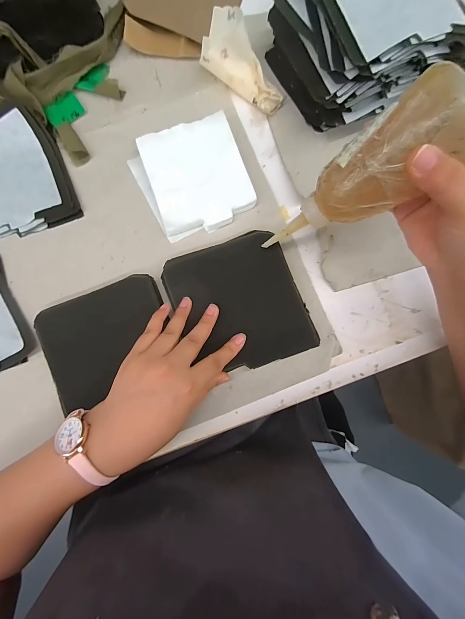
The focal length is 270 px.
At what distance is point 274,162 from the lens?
0.322 meters

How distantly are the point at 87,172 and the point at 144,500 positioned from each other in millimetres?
353

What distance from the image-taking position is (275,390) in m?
0.293

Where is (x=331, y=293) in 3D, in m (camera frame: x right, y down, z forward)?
(0.111, -0.017, 0.303)

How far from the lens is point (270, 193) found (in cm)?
31.8

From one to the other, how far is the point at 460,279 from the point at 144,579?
315 mm

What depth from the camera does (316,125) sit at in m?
0.318

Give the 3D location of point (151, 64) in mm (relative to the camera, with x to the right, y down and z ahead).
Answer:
(-99, -301, 332)

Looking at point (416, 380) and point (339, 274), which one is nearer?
point (339, 274)

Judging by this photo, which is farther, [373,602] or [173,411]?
[173,411]

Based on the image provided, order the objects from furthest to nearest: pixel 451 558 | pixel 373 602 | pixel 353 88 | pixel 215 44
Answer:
pixel 215 44 → pixel 353 88 → pixel 451 558 → pixel 373 602

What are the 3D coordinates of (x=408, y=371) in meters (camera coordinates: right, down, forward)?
(0.473, 0.168, 0.730)

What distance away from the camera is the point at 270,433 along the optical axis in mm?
304

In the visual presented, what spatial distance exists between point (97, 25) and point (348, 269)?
0.411m

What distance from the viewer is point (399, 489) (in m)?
0.220

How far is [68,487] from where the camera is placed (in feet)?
0.743

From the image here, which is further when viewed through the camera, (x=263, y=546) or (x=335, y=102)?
(x=335, y=102)

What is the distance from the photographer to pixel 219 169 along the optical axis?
305 millimetres

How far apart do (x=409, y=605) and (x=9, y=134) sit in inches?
20.48

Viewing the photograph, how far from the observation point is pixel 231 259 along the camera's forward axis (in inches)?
11.42

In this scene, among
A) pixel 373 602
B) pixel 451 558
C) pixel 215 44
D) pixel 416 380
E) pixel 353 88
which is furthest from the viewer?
pixel 416 380

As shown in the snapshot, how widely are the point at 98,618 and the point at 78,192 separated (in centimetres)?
37.0

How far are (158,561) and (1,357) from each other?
253mm
